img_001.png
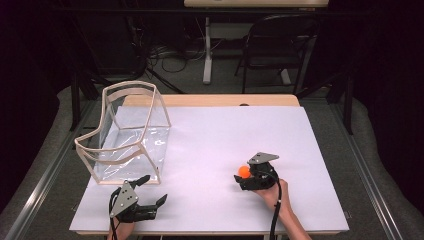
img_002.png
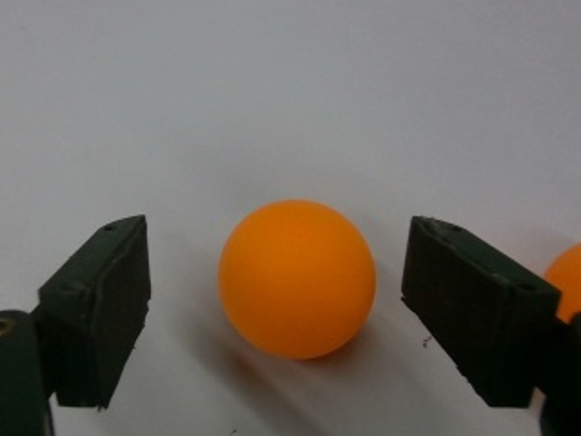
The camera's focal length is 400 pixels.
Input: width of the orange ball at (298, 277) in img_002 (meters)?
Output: Somewhere near 0.038 meters.
